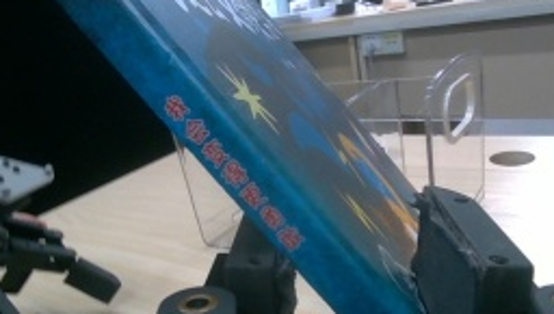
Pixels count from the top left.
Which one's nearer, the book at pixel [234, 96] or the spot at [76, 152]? book at pixel [234, 96]
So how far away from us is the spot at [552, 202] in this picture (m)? 0.415
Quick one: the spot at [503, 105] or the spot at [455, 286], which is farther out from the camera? spot at [503, 105]
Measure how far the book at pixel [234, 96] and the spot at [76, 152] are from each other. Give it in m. 1.616
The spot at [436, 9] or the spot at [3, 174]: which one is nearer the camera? spot at [3, 174]
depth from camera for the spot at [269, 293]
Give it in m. 0.075
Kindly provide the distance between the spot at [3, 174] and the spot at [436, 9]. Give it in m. 1.595
